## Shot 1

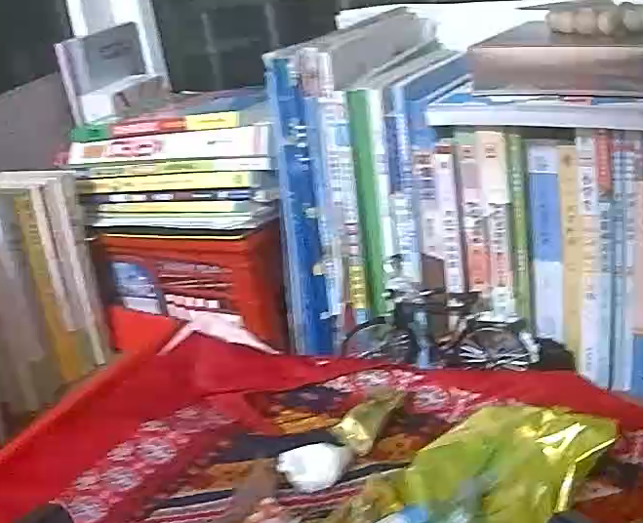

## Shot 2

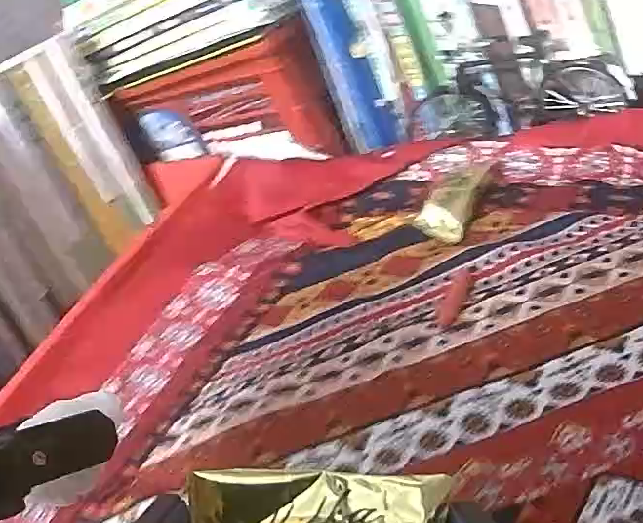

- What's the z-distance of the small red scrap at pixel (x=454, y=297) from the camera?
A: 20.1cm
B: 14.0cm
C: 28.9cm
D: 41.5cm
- D
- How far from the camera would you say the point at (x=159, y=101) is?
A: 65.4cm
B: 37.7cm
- A
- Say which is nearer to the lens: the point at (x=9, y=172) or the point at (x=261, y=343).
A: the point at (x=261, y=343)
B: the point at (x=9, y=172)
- A
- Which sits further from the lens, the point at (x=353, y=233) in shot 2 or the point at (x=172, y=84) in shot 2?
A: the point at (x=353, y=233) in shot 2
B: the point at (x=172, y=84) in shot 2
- B
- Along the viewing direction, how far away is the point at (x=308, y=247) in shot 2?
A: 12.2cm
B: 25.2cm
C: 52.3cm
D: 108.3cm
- C
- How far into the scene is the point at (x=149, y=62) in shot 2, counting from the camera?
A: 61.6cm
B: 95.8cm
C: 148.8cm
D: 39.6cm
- A
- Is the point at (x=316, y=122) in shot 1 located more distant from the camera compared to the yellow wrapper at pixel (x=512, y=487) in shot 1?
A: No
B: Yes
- B
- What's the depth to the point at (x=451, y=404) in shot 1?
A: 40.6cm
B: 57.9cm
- B
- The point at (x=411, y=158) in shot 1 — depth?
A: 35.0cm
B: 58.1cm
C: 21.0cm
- B
